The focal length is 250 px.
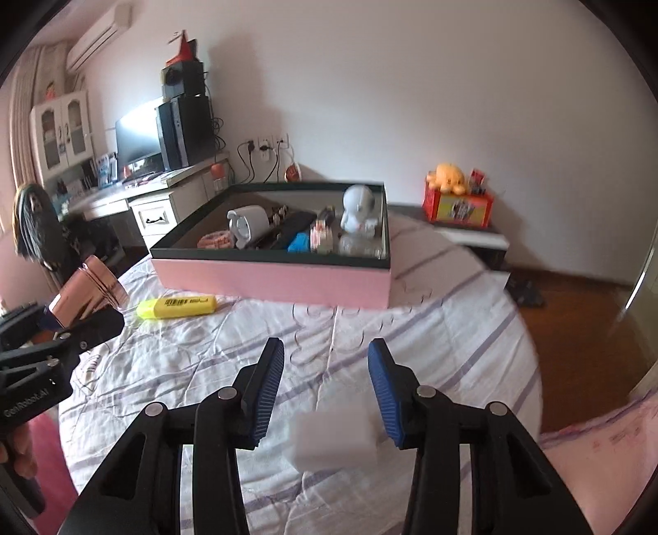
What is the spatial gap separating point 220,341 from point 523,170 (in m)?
1.62

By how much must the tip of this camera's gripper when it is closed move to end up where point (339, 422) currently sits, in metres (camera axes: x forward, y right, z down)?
(0.025, 0.009, 0.059)

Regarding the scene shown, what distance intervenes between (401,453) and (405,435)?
0.10 metres

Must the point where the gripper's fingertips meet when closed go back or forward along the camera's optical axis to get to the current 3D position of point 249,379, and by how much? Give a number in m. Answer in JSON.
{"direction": "back", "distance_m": 0.041}

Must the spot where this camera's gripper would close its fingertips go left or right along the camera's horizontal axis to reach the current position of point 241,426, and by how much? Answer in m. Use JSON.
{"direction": "left", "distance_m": 0.026}

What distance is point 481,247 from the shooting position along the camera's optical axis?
98.5cm

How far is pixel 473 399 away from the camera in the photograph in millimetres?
154

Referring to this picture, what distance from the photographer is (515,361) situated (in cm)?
17.3

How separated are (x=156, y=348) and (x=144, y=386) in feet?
0.15

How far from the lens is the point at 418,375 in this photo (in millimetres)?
179

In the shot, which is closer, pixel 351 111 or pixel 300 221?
pixel 300 221

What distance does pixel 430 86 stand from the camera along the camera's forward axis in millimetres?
891

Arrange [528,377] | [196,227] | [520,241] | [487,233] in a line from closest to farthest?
[528,377] → [196,227] → [487,233] → [520,241]

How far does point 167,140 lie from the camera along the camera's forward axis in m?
0.92

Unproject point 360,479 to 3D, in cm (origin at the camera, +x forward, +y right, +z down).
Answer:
(12.1, 2.2, 12.2)

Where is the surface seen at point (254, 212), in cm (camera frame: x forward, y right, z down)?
(33.7, -9.7, -9.7)

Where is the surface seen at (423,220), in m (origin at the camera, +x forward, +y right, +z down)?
(1.126, 0.474, -0.292)

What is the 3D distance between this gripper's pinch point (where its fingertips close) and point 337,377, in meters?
0.07

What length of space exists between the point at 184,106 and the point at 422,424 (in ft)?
4.47

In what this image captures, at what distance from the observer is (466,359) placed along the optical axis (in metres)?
0.18

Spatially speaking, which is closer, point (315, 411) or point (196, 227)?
point (315, 411)

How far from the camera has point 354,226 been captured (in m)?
0.34

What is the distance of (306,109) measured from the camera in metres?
1.08

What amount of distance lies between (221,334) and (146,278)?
18.4 centimetres

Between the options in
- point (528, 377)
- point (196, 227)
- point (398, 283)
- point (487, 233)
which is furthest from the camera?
point (487, 233)

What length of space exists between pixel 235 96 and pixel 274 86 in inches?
9.09

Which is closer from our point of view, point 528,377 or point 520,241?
point 528,377
